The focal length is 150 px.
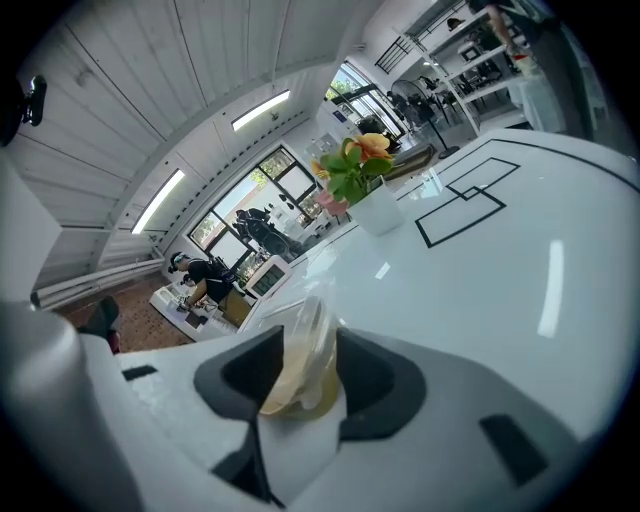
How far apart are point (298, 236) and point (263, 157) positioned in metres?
2.40

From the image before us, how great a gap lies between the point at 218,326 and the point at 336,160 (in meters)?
3.57

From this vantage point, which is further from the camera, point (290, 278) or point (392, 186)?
point (392, 186)

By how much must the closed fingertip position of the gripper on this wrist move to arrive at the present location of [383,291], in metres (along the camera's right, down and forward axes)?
(0.085, -0.013, 0.052)

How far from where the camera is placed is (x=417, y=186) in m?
0.26

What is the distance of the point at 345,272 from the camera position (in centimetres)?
24.4

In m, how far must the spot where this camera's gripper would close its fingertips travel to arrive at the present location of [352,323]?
0.07

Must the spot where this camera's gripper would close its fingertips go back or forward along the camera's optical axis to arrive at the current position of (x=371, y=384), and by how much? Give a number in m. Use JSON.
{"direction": "back", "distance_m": 0.041}

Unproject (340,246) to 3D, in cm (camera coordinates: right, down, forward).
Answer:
(6.0, -2.1, 33.5)

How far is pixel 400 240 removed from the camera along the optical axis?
195mm

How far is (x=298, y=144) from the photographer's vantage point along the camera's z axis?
3532 millimetres

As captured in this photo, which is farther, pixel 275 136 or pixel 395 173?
pixel 275 136

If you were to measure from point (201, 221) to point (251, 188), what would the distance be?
5.120 ft

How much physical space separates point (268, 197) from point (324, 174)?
3.96 metres

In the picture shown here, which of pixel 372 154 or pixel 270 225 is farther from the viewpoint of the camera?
pixel 270 225

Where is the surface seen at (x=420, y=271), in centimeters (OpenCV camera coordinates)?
(11.0, 1.6, 13.7)

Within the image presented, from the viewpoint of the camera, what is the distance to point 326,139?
3.31 meters

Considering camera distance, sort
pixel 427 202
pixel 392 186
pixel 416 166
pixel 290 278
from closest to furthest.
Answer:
pixel 427 202, pixel 290 278, pixel 416 166, pixel 392 186

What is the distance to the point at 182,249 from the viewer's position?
3130mm

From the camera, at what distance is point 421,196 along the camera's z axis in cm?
22.2

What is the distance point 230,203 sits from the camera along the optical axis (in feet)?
11.39

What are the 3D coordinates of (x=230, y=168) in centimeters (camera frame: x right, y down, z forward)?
(-203.8, -214.1, 312.4)

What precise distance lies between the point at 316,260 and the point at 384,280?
0.751 ft

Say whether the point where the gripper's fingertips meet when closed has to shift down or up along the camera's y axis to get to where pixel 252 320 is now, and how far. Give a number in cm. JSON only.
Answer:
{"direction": "down", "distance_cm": 13.0}

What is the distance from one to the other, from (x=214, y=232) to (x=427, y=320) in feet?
14.23

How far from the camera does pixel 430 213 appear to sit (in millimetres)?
178

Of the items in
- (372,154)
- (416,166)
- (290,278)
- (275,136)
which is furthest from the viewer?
(275,136)
